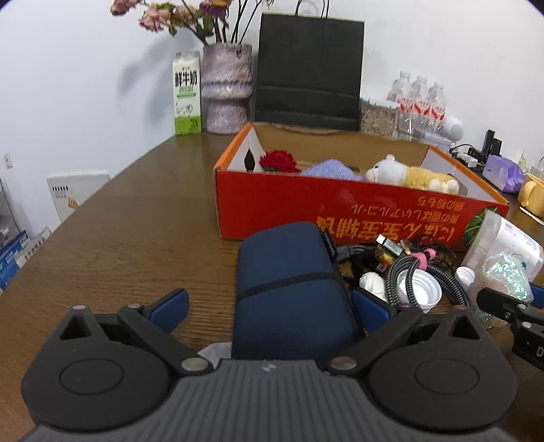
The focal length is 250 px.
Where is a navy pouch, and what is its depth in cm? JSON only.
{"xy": [293, 304], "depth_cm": 13.3}
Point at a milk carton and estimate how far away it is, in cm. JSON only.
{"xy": [186, 66], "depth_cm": 54.2}
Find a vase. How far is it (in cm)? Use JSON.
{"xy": [227, 80], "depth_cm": 53.9}
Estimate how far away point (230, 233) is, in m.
0.239
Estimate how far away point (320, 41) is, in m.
0.485
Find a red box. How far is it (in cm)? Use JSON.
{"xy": [254, 201], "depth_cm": 21.6}
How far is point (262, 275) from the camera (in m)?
0.158
